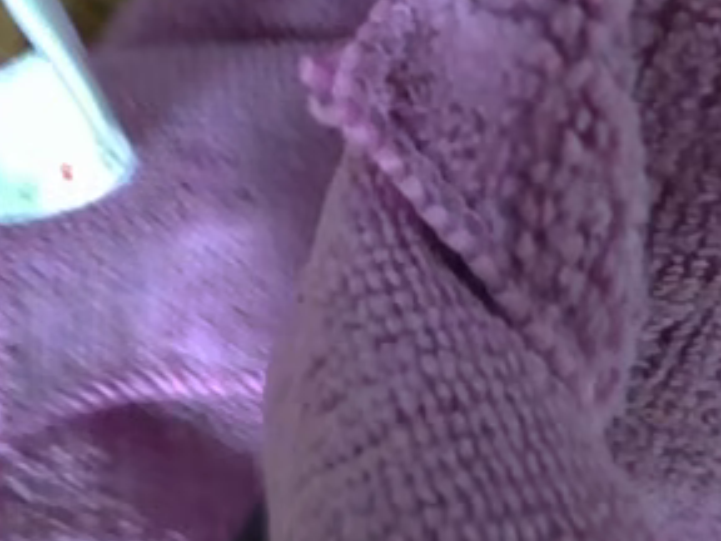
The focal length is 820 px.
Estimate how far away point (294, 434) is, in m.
0.069
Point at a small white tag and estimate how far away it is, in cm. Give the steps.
Position in the image: (46, 169)
Opposite edges: (0, 66), (72, 209)
Size in pixels = sqrt((72 - 0)^2 + (209 - 66)^2) = 160 px
Actual size ≈ 2.4 cm
Depth = focal length * actual size / size in pixels = 820 * 2.4 / 160 = 12.3 cm
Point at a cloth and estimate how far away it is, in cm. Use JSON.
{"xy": [619, 321], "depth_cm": 7.7}
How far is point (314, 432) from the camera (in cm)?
6.7
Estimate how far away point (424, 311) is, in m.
0.069
